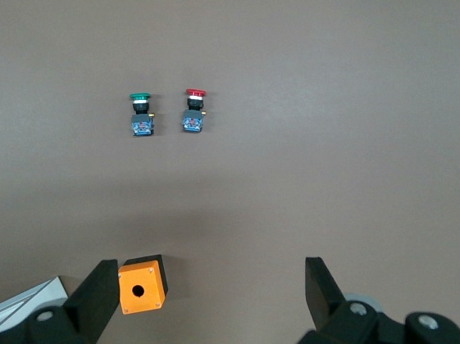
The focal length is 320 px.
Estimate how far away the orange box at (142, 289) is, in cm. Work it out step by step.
Real span ≈ 9.8 cm
Edge pixels: (137, 258), (146, 310)
Apparent span = √((146 − 137)² + (310 − 258)²) = 53 px
Depth = focal length × real span ÷ apparent span = 320 × 9.8 ÷ 53 = 59.2 cm
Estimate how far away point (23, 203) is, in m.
0.628
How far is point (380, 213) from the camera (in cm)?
62.8
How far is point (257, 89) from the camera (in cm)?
61.4
